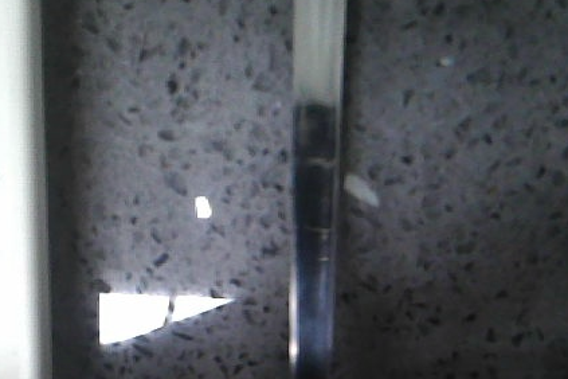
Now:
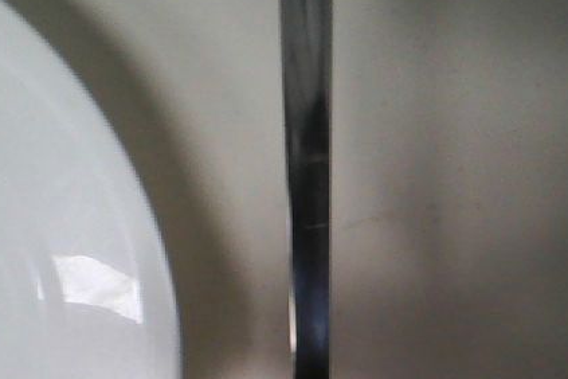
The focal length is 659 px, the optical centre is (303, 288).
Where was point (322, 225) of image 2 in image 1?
moved
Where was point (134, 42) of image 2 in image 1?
out of view
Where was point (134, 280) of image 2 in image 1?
out of view
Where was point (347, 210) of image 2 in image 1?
out of view
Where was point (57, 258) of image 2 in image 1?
out of view
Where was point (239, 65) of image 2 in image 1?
out of view
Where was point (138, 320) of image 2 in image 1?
out of view
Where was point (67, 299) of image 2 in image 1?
out of view
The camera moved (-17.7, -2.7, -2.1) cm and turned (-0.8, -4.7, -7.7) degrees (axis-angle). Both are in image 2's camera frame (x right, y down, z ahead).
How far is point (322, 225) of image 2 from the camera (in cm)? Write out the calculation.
In image 1: it moved, so can't triangulate
Estimated depth ≈ 9.6 cm
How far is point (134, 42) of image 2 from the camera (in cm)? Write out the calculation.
In image 1: out of view, so can't triangulate
Estimated depth ≈ 15.1 cm
